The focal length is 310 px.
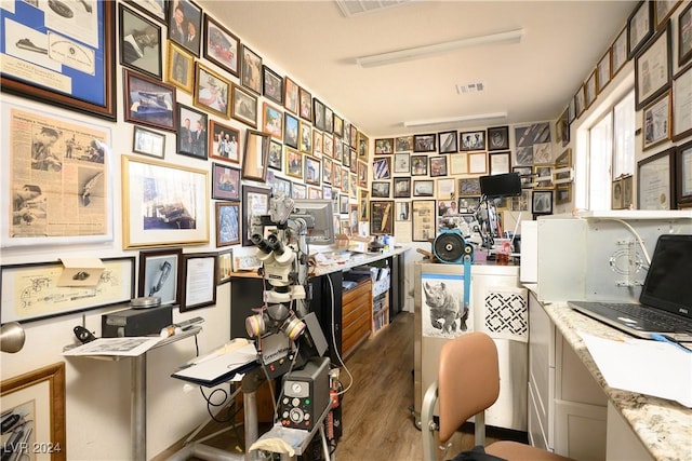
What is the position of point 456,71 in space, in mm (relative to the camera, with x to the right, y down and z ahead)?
(1012, -1451, 2871)

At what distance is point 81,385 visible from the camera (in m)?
1.42

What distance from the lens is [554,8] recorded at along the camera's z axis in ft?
6.67

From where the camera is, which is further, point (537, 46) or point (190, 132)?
point (537, 46)

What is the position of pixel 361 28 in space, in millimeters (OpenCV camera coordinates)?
(111, -1432, 2229)

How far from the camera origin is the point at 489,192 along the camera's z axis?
3662 mm

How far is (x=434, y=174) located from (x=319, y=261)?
2.63m

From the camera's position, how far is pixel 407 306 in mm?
4902

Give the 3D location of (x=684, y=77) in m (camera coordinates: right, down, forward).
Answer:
(1.67, -0.75, 1.55)

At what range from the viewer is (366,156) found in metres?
4.92

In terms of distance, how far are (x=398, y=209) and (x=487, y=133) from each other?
1.64m

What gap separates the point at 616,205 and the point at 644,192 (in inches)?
22.8

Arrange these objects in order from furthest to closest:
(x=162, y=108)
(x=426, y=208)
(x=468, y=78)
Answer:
(x=426, y=208), (x=468, y=78), (x=162, y=108)

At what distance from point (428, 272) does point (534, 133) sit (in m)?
3.35

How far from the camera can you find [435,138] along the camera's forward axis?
4664 mm

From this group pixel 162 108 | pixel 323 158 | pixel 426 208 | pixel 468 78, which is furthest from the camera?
pixel 426 208

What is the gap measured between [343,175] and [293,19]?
2129mm

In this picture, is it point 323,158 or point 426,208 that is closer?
point 323,158

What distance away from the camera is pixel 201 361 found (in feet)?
4.90

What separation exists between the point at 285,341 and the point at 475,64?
2734 millimetres

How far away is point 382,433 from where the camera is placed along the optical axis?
199 centimetres

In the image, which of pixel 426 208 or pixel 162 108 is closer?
pixel 162 108

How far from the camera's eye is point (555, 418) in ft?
4.00
